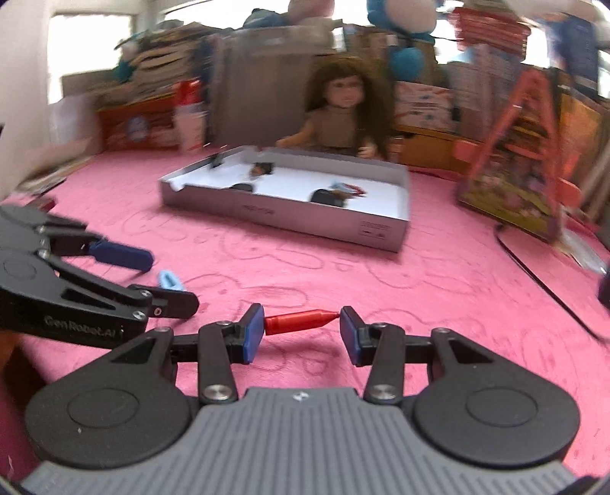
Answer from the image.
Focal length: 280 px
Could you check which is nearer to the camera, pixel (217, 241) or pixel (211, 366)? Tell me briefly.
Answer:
Looking at pixel (217, 241) and pixel (211, 366), the camera sits closer to pixel (211, 366).
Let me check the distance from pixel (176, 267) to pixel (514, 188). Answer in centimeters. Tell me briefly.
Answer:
Pixel (176, 267) and pixel (514, 188) sit about 45.0cm from each other.
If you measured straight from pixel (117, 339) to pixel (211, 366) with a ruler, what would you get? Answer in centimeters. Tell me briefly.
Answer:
As the crow flies, pixel (117, 339) to pixel (211, 366) is 6.8cm.
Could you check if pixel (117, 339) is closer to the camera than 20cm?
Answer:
yes
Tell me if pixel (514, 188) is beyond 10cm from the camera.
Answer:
yes
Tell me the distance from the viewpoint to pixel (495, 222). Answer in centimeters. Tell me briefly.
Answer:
From the lens, pixel (495, 222) is about 35.3cm away.
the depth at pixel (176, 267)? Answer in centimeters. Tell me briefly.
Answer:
From the lens, pixel (176, 267) is about 23.2cm away.
